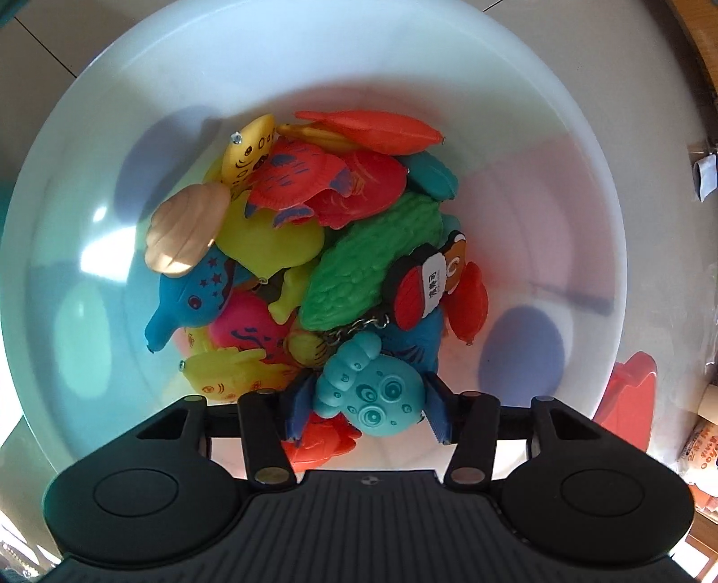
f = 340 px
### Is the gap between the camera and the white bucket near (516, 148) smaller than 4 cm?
nope

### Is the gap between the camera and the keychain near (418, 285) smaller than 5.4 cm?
nope

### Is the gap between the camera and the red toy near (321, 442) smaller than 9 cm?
nope

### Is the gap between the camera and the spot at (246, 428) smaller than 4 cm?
nope

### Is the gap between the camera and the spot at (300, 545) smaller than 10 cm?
yep

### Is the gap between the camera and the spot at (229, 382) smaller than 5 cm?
nope

